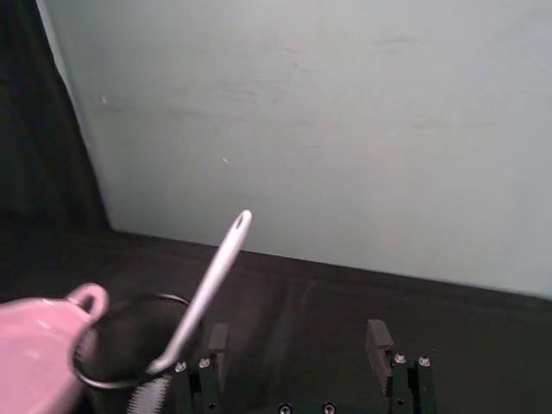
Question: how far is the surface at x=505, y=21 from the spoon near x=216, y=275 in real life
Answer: The distance is about 62.0 cm.

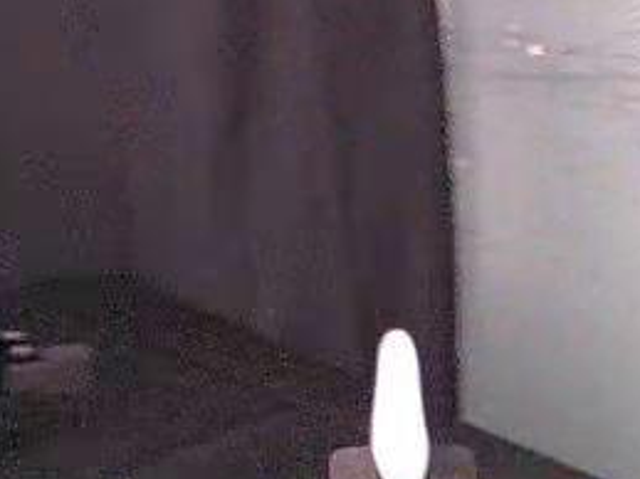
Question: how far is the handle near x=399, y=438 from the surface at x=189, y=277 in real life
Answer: The distance is about 77.3 cm.

